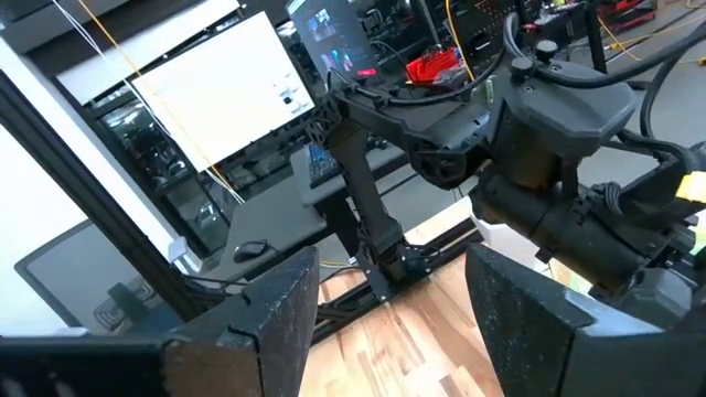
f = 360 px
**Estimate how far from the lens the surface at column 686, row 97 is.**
2.412 m

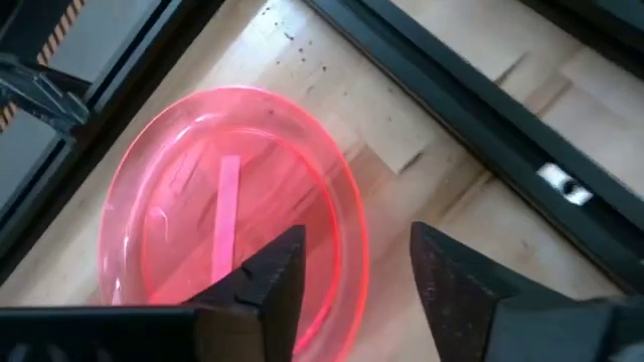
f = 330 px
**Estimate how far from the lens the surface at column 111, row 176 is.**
0.208 m

